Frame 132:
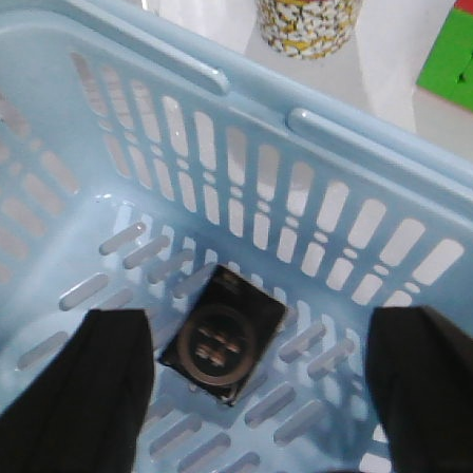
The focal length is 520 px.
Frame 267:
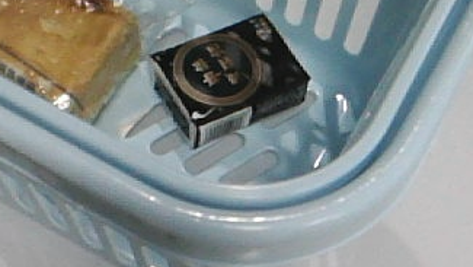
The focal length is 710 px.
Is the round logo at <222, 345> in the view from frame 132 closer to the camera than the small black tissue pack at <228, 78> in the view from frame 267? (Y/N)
Y
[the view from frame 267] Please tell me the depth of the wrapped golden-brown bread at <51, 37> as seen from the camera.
37.4 centimetres
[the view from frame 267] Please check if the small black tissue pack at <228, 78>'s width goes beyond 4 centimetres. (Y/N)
Y
